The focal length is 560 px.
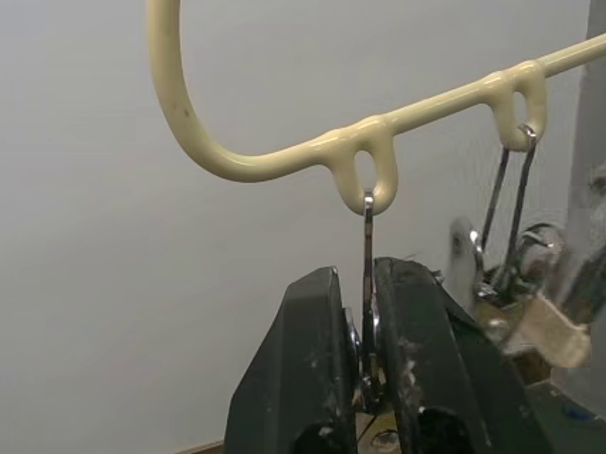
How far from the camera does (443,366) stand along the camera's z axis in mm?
70

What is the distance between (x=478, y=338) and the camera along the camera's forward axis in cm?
7.9

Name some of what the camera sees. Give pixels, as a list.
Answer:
- metal clip [368, 287]

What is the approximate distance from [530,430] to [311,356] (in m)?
0.03

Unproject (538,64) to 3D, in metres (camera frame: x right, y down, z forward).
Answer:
(0.059, -0.041, 0.141)

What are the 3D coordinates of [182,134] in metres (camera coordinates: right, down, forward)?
(-0.022, -0.017, 0.107)

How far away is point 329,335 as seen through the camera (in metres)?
0.08

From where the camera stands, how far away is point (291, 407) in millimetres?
68

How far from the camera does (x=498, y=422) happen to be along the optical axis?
2.56 inches

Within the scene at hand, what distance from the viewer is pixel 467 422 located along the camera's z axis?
63 millimetres

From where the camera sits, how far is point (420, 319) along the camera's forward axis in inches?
3.07

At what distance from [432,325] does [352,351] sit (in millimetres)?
16

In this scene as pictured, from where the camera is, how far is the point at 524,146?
0.467 feet

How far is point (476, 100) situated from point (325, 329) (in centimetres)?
8.2
